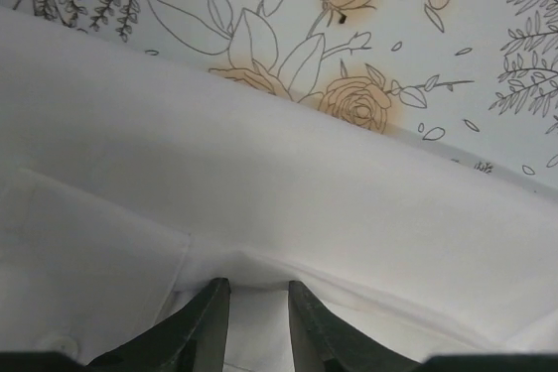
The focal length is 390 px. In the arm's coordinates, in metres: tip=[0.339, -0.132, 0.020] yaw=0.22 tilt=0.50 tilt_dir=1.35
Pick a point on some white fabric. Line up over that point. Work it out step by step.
White fabric: at (125, 179)
Where the gripper would land: (256, 288)
Offset right in the image ≈ -0.042 m
Offset up in the image ≈ 0.045 m
Image right, in the arm's axes = (cos(yaw), sin(yaw)) = (cos(0.22), sin(0.22)) = (0.976, 0.218)
Image up, in the arm's axes = (-sin(yaw), cos(yaw)) = (-0.218, 0.976)
Move = offset right × image right + offset up × image up = -0.042 × (0.976, 0.218) + 0.045 × (-0.218, 0.976) = (-0.051, 0.035) m
Goal = tip + move = (0.339, -0.132) + (-0.051, 0.035) = (0.288, -0.097) m
Distance to move = √((-0.051)² + 0.035²) = 0.062 m
Already lined up (within 0.02 m)? 0.062 ≥ 0.02, so no
